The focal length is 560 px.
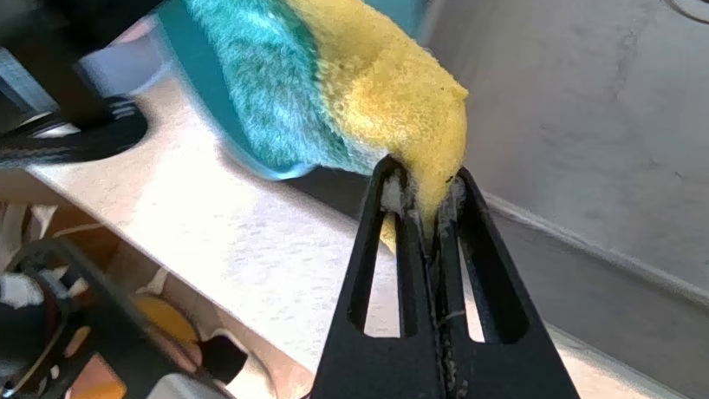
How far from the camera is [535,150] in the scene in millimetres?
487

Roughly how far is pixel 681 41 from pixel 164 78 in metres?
0.41

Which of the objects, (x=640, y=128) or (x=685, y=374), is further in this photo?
(x=640, y=128)

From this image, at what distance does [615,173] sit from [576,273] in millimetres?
96

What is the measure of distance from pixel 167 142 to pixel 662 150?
39.5cm

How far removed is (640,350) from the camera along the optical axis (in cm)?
31.9

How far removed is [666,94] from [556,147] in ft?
0.31

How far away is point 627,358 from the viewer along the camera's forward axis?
0.30 metres

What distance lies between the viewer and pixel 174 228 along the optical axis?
1.461 feet

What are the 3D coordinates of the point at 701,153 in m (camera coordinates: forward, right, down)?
(0.424, 0.269, -0.036)

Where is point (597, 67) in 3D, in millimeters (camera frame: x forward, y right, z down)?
(461, 203, -111)

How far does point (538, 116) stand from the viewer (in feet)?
1.59

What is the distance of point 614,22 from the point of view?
17.85 inches

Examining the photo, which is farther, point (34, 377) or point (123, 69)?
point (34, 377)

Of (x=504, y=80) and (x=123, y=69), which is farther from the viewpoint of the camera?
(x=504, y=80)

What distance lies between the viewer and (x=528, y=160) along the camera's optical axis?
49.0 cm

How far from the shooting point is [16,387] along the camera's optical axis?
0.51m

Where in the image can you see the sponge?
(323, 53)
